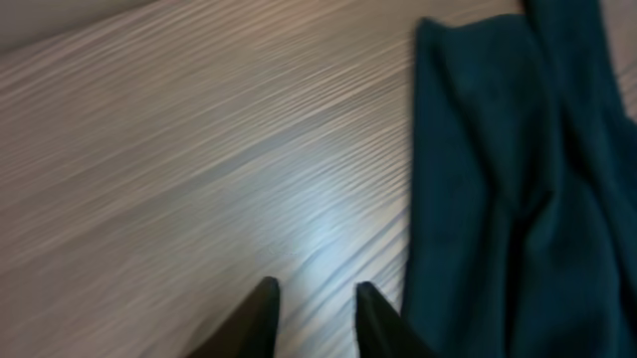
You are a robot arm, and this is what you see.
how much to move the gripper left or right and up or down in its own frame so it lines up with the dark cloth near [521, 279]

right by 0.153 meters and down by 0.103 meters

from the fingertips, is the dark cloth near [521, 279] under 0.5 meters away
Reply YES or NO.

YES

